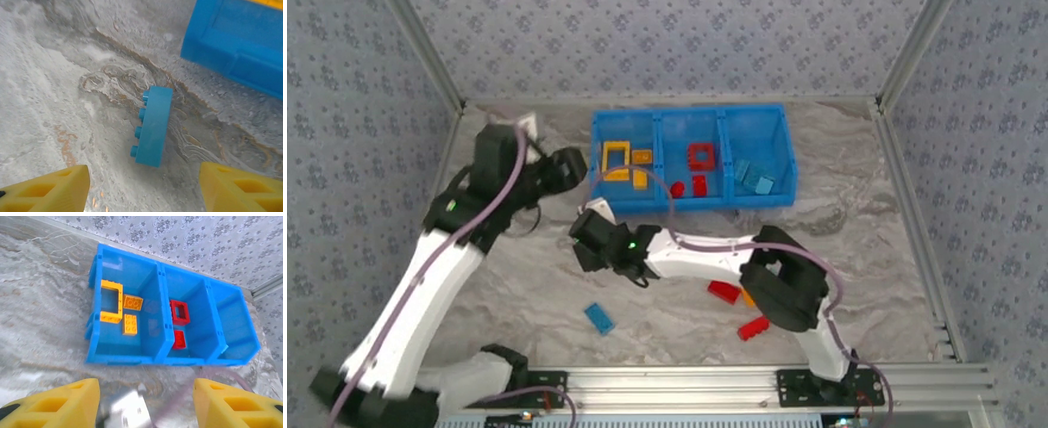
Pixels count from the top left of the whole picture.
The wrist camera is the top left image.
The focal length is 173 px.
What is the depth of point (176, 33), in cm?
19.1
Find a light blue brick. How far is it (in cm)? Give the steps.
Location: (154, 126)
Opposite edges: (144, 164), (159, 86)
Apparent size = √((159 − 144)² + (164 − 86)²) = 79 px
True size ≈ 6.3 cm
Depth = focal length × true size / apparent size = 173 × 6.3 / 79 = 13.8 cm
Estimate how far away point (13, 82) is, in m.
0.195
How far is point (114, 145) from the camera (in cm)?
16.6
